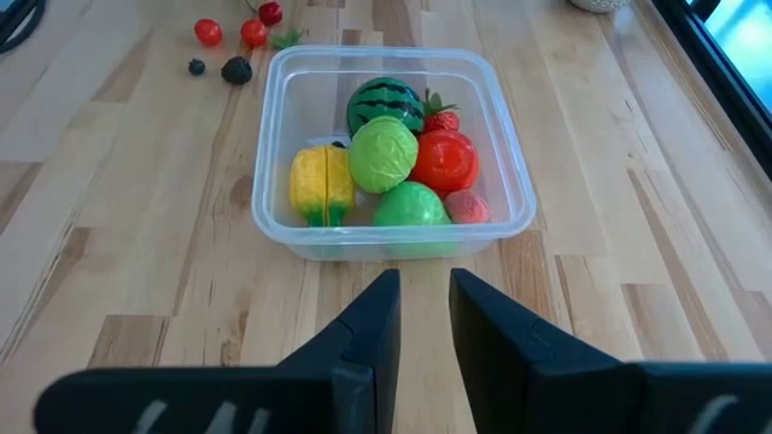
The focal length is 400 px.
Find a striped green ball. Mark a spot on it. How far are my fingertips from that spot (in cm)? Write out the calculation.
Where the fingertips would meet: pixel (427, 287), depth ≈ 10.9 cm
Striped green ball: pixel (384, 97), depth ≈ 29.5 cm
Ahead = object depth - fingertip depth = 29.5 - 10.9 = 18.6 cm
Right of the fingertips ≈ -1.4 cm
Down from the fingertips ≈ -11.1 cm
Straight-line distance = sqrt(ahead^2 + right^2 + down^2) = sqrt(18.6^2 + (-1.4)^2 + (-11.1)^2) = 21.7 cm
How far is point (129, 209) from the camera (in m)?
0.292
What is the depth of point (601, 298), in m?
0.291
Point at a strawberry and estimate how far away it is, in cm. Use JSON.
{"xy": [440, 119], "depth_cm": 32.0}
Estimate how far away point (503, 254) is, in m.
0.303
